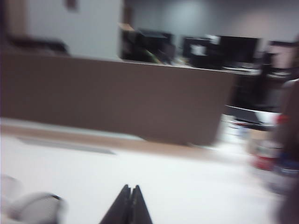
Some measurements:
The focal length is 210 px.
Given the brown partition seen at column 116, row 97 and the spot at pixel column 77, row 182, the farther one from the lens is the brown partition seen at column 116, row 97.
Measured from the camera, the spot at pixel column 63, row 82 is 875 mm away.
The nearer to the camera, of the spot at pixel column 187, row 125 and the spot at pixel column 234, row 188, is the spot at pixel column 234, row 188.
